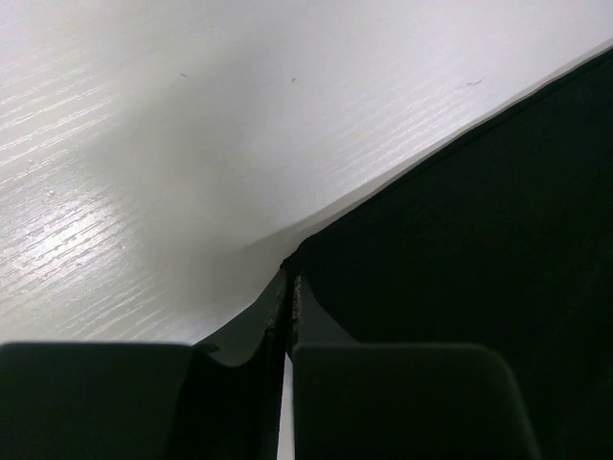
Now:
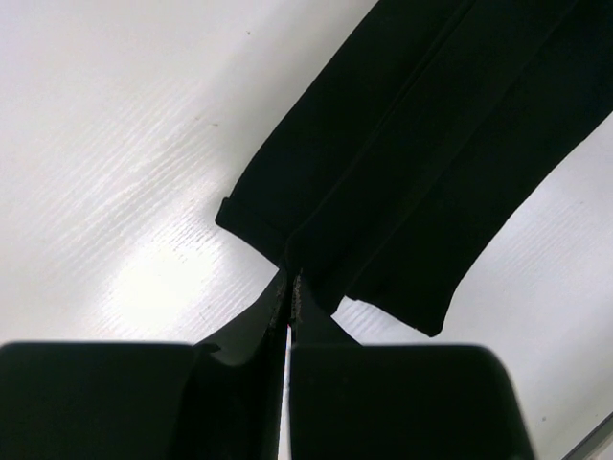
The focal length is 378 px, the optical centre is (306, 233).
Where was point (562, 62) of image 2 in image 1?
out of view
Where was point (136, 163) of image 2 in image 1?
hidden
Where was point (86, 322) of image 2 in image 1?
out of view
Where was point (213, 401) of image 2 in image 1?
on the gripper
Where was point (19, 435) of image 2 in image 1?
on the gripper
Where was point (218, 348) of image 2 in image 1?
on the gripper
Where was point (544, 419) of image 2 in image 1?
out of view
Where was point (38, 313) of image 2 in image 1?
out of view
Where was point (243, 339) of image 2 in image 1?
on the gripper
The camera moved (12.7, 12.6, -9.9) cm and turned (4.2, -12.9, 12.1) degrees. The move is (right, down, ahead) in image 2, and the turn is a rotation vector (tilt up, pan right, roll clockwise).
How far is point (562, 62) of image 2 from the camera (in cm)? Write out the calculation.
In image 1: out of view, so can't triangulate
Estimated depth ≈ 27.1 cm
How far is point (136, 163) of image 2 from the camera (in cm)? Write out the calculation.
In image 1: hidden, so can't triangulate
Estimated depth ≈ 25.4 cm
